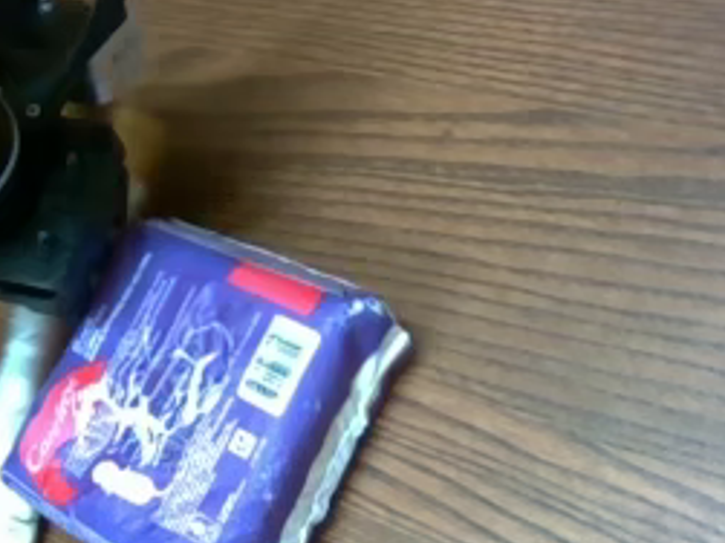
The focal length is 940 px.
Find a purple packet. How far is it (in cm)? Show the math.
Pixel: (215, 382)
Opposite edges: (71, 346), (339, 480)
Span in the image = sqrt((339 - 71)**2 + (480 - 346)**2) = 300 px
True span ~ 12.0 cm
Distance from the camera = focal length * true span / span in the image = 940 * 12.0 / 300 = 37.6 cm
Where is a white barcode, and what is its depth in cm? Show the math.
Pixel: (287, 350)
Opposite edges: (257, 406), (299, 324)
Span in the image = sqrt((299 - 257)**2 + (406 - 324)**2) = 92 px
True span ~ 3.3 cm
Distance from the camera = focal length * true span / span in the image = 940 * 3.3 / 92 = 33.7 cm
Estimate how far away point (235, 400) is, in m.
0.34
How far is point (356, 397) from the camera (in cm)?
35.2
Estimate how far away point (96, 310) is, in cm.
37.7
